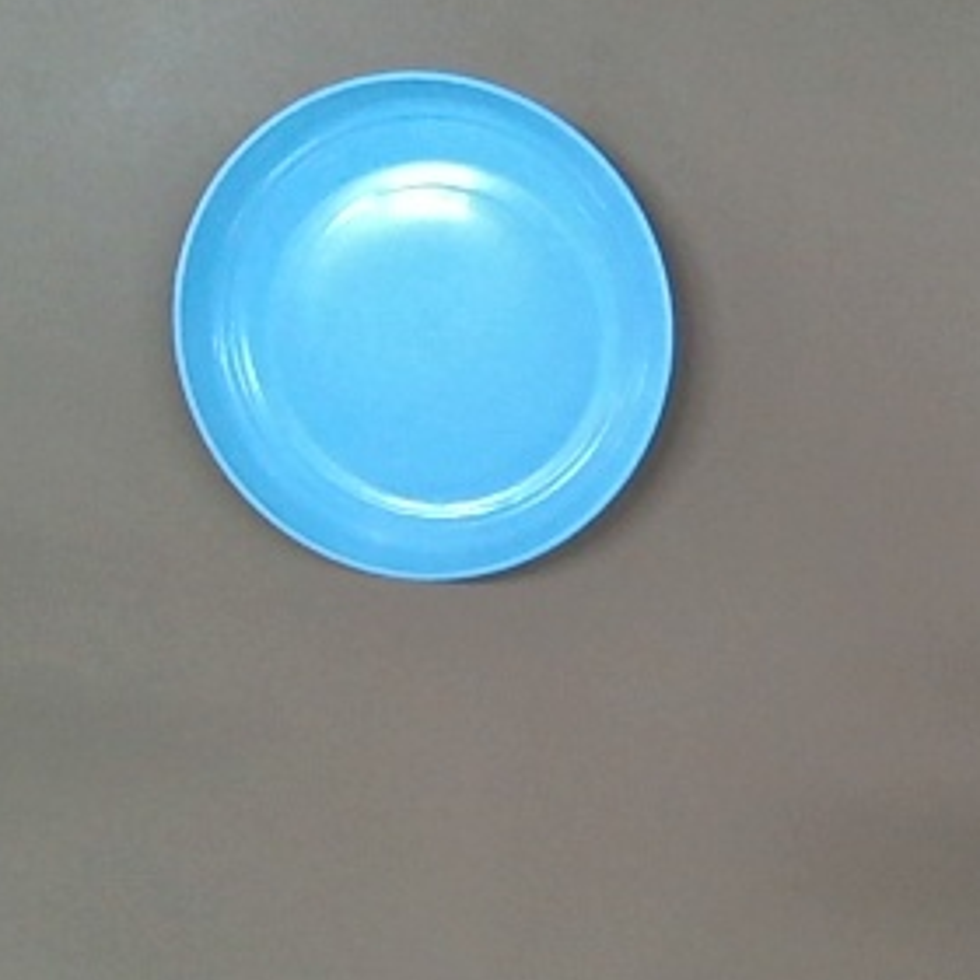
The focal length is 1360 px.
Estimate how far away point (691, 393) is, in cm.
55.7
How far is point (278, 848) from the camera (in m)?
0.603
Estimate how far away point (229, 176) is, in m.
0.527
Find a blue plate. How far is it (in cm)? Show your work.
Position in the image: (425, 323)
Edge pixels: (173, 327), (677, 327)
Span in pixels = 677 - 173 = 504 px
Physical span ≈ 20.1 cm
Distance = focal length × physical span / span in pixels = 1360 × 20.1 / 504 = 54.2 cm
